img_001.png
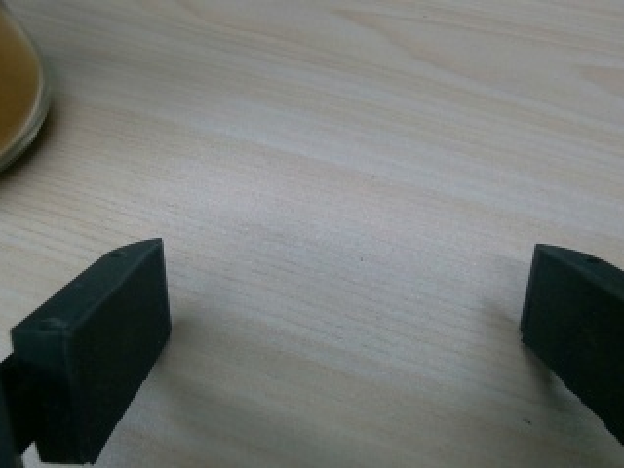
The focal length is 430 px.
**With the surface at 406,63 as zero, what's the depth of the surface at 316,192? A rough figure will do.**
-2 centimeters

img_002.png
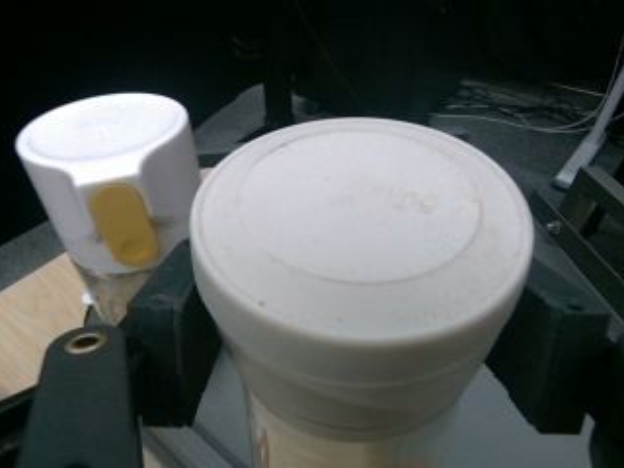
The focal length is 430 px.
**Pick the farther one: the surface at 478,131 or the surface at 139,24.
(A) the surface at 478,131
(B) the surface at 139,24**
(A) the surface at 478,131

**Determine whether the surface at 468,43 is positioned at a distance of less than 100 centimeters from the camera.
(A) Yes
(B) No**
(B) No

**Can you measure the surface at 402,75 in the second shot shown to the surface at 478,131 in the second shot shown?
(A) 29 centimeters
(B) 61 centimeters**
(B) 61 centimeters

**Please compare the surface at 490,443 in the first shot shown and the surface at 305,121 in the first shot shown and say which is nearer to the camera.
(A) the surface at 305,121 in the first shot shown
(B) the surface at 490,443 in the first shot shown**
(B) the surface at 490,443 in the first shot shown

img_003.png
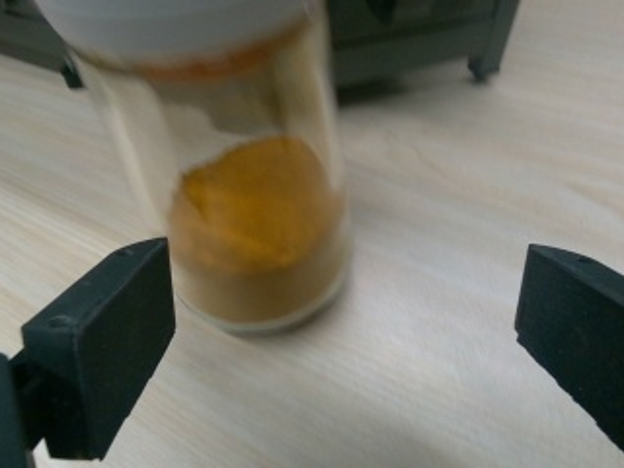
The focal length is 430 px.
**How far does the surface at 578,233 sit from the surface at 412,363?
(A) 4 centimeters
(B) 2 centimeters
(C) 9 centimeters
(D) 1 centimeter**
(C) 9 centimeters

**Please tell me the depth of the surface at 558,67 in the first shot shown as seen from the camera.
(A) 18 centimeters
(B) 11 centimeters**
(B) 11 centimeters

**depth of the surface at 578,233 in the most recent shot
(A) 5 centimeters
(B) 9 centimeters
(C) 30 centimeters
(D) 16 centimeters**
(D) 16 centimeters

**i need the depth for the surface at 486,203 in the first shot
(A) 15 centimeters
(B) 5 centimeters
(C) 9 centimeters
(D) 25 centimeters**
(C) 9 centimeters

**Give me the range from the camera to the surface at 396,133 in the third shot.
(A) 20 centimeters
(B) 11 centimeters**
(A) 20 centimeters

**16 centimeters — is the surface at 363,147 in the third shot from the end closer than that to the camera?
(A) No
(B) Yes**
(B) Yes

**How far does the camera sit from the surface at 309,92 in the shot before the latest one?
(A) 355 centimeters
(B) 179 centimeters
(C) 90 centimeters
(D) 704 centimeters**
(B) 179 centimeters

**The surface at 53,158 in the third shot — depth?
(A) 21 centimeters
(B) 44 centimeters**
(A) 21 centimeters

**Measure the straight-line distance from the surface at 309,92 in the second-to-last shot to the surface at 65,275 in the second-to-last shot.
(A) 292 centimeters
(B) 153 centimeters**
(B) 153 centimeters

